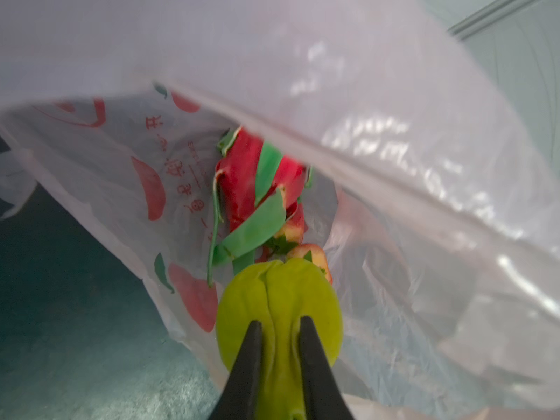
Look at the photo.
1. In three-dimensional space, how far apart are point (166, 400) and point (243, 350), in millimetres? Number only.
198
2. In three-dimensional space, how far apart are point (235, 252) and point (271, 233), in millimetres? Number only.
33
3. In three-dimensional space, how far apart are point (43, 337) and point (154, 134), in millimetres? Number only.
167
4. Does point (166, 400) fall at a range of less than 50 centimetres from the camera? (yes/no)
Yes.
